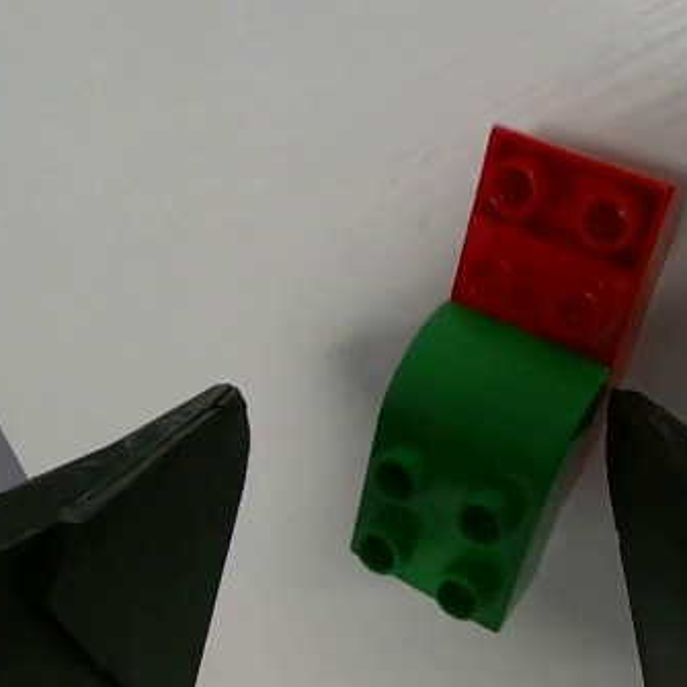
To tow the red brick @ (x=567, y=245) further from the centre of the photo, which side of it should the rope be tied to, right or left? -> right
Which half of the photo could you skip when looking for the green brick @ (x=474, y=482), left or right? -> left
In a list sorted by increasing x-coordinate, would an object exactly at the image centre come before or after the red brick @ (x=567, y=245)? -> before
